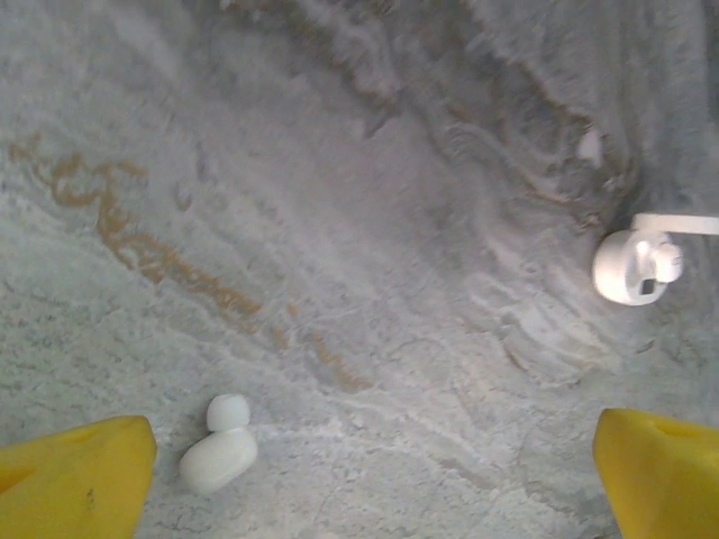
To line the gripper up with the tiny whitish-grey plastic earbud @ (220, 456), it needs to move 4 centimetres to the left.
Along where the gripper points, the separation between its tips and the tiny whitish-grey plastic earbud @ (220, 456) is 2 centimetres.
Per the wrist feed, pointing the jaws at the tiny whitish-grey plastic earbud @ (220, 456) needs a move down.
